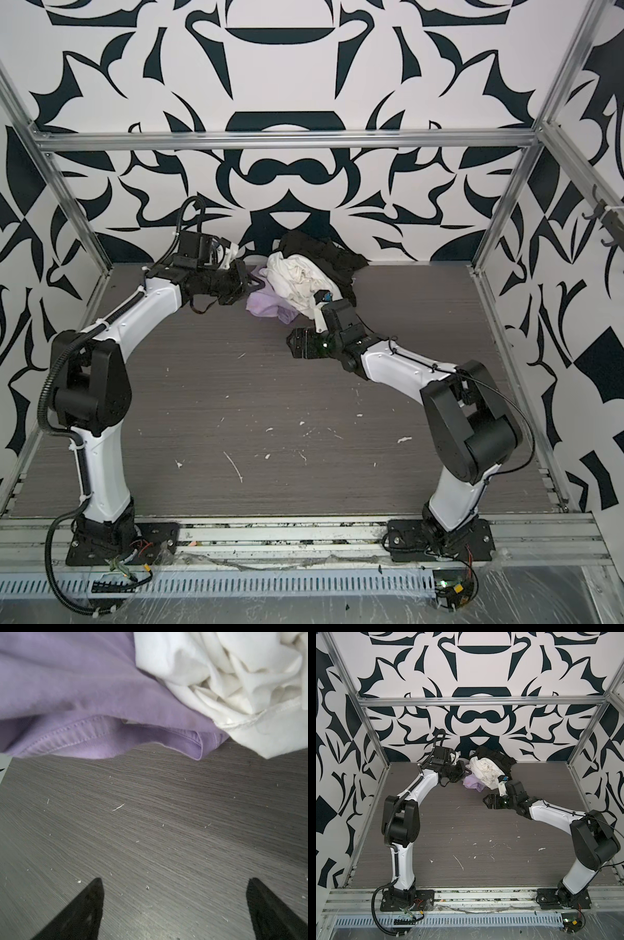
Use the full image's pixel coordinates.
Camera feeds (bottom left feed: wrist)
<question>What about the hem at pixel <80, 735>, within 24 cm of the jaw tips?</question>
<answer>yes</answer>
